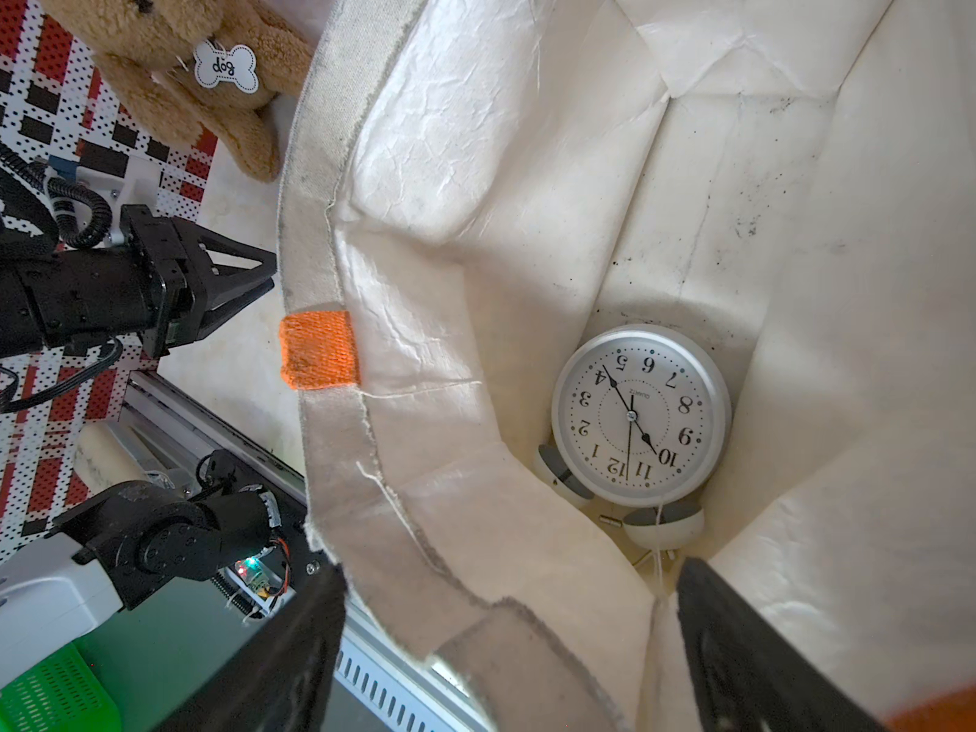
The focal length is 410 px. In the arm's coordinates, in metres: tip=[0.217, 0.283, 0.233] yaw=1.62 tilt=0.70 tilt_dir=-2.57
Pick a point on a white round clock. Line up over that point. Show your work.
White round clock: pixel (640, 398)
Spot straight below the gripper: (613, 483)
Offset right in the picture ≈ 0.017 m
Offset up in the picture ≈ 0.049 m
Picture right, in the arm's axes = (cos(yaw), sin(yaw)) = (cos(1.62), sin(1.62)) = (-0.049, 0.999)
Picture up, in the arm's axes = (-sin(yaw), cos(yaw)) = (-0.999, -0.049)
Move = offset right × picture right + offset up × picture up = 0.017 × (-0.049, 0.999) + 0.049 × (-0.999, -0.049) = (-0.050, 0.015) m
Target = tip + move = (0.217, 0.283) + (-0.050, 0.015) = (0.167, 0.298) m
Length of the move = √((-0.050)² + 0.015²) = 0.052 m
Lined up before the move (within 0.02 m)? 0.052 ≥ 0.02, so no
